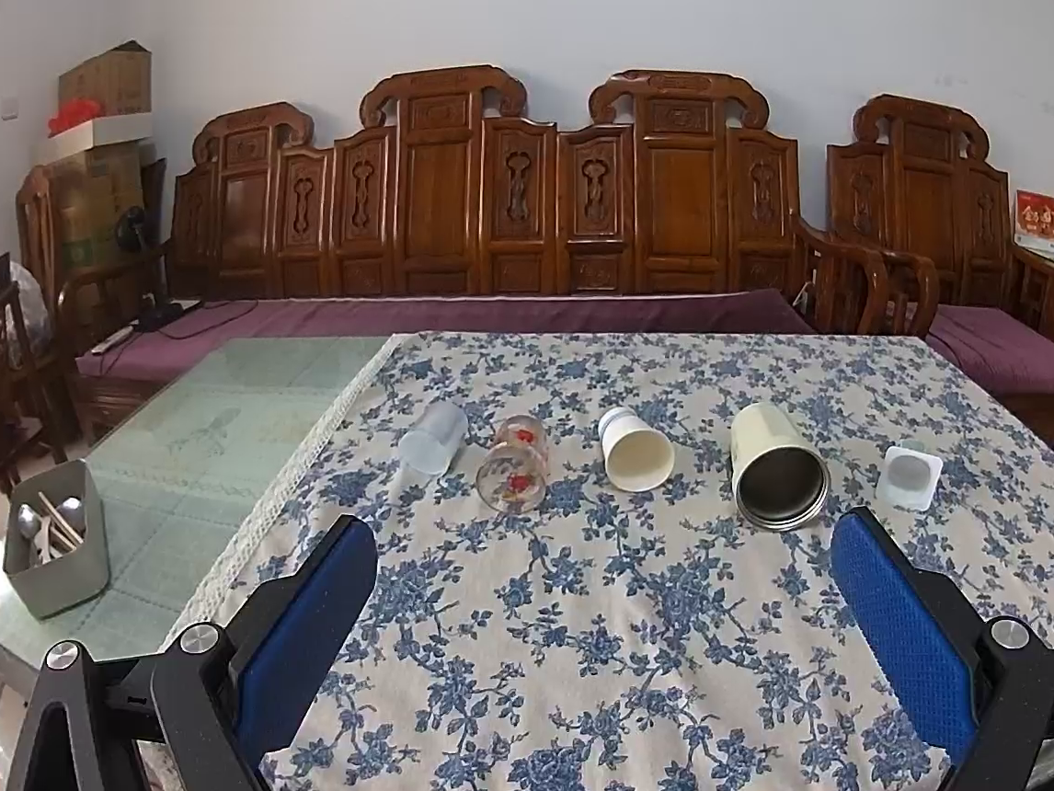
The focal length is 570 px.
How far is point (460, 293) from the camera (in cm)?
159.3
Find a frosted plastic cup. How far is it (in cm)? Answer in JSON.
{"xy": [434, 437], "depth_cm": 57.4}
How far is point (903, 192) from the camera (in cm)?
152.3
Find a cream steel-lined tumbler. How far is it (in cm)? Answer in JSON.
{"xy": [777, 466], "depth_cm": 52.8}
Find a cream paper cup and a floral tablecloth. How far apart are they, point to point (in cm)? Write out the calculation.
Cream paper cup: pixel (635, 451), depth ≈ 56.0 cm
Floral tablecloth: pixel (607, 635), depth ≈ 39.4 cm
Difference across the image ≈ 12.1 cm
Depth difference = 56.0 - 39.4 = 16.6 cm
Total distance = √(difference across the image² + depth difference²) = √(12.1² + 16.6²) = 20.5 cm
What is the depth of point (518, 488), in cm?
55.8
